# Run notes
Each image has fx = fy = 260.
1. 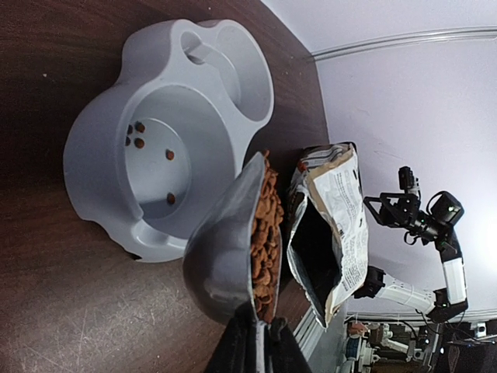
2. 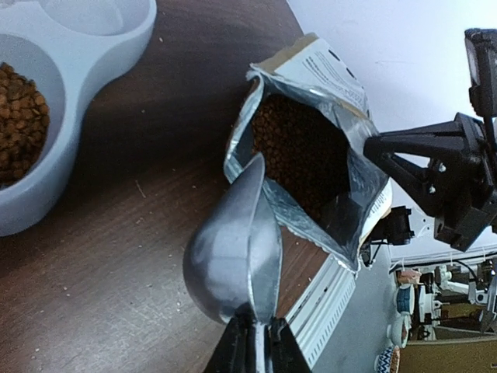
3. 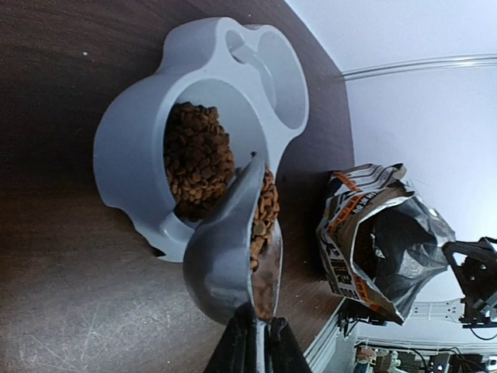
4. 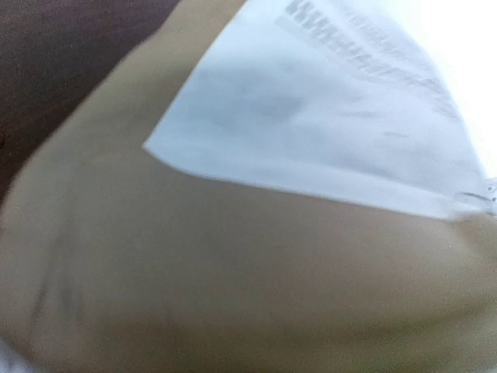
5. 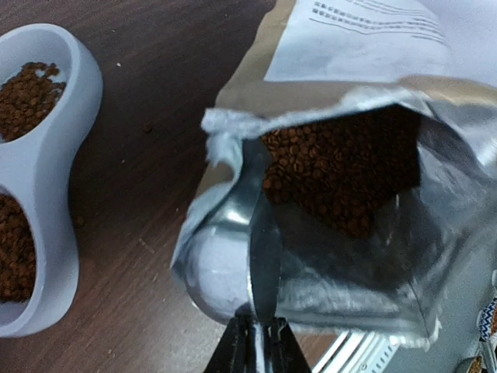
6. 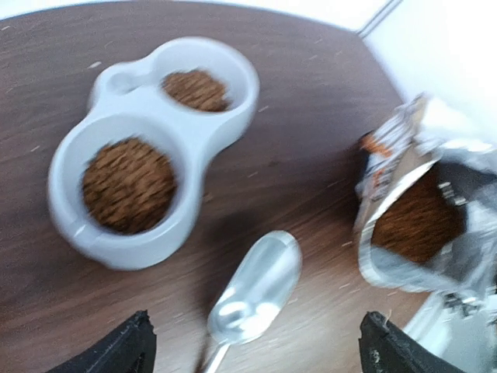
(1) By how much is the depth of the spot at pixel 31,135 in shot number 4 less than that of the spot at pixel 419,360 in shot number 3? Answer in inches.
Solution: 23.1in
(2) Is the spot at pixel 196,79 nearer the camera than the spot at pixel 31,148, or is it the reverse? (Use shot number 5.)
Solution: the spot at pixel 31,148
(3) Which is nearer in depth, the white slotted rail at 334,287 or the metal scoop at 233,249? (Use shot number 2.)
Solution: the metal scoop
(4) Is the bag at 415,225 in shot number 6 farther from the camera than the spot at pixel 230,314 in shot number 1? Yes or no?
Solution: yes
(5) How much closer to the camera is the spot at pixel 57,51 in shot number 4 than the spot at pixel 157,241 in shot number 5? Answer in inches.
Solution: 3.5in
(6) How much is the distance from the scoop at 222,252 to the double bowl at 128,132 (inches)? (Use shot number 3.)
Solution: around 3.9in
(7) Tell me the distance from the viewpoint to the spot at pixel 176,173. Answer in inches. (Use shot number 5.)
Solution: around 9.7in
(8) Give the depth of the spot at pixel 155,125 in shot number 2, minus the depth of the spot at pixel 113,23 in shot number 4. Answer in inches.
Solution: 2.9in
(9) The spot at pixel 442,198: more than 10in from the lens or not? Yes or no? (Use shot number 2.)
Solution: no
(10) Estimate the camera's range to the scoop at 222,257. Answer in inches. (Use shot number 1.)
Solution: around 3.6in
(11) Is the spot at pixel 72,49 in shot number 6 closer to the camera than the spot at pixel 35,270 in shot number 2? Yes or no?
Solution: no
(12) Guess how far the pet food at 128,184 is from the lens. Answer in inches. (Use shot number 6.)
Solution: around 9.0in
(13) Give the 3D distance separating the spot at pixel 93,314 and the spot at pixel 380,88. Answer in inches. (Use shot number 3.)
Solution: around 39.1in
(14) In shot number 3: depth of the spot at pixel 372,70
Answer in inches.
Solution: around 31.7in
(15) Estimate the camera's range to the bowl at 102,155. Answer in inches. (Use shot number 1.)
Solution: around 5.5in
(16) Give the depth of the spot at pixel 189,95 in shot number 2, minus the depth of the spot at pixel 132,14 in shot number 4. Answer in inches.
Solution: 3.9in
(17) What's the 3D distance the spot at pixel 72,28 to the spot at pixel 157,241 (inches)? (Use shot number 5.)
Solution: around 10.8in
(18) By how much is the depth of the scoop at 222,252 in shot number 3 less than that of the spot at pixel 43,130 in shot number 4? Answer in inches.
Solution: 1.8in
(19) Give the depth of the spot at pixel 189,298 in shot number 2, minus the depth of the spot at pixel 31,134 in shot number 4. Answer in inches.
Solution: 4.6in
